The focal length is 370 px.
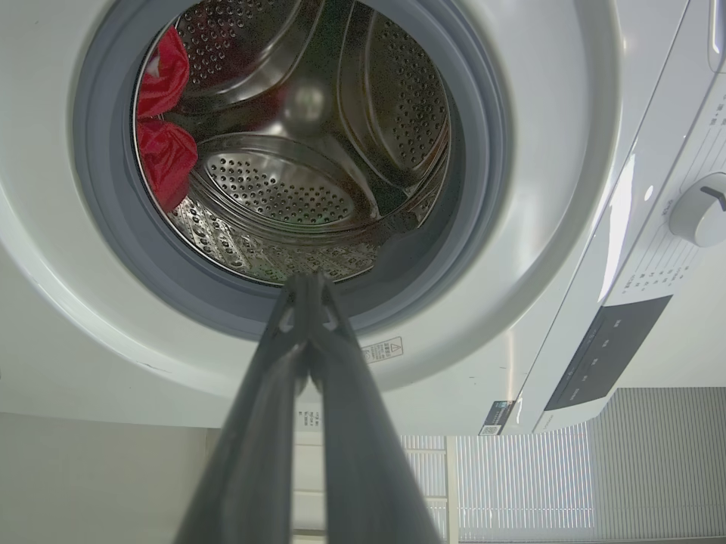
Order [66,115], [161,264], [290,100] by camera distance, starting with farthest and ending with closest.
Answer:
[290,100]
[161,264]
[66,115]

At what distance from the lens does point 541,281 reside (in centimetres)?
35.1

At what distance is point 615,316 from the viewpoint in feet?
1.291

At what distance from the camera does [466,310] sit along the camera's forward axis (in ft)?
1.248

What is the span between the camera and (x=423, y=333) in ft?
1.307

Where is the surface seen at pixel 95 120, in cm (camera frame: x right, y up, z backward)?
(-20.5, 11.7, -26.0)

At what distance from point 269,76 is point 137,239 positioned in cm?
39.7

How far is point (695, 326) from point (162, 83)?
0.644 m

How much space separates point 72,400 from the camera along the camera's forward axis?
41.1 centimetres

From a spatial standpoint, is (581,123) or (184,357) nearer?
(581,123)

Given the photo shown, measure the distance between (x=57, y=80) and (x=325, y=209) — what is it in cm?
52.5

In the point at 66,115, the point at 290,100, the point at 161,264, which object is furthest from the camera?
the point at 290,100

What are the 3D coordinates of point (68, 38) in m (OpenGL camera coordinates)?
(-0.205, 0.164, -0.228)

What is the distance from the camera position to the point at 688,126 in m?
0.288

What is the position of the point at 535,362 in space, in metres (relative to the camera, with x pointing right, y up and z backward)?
(0.175, -0.093, -0.410)

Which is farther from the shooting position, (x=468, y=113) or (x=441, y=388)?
(x=441, y=388)

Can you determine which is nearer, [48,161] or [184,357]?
[48,161]

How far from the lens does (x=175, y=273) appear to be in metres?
0.354

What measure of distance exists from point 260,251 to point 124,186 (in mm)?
384

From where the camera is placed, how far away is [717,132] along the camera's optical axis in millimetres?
295

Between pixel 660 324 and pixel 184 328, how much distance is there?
0.504m

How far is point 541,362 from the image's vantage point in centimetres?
41.2

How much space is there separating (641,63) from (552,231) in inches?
5.13
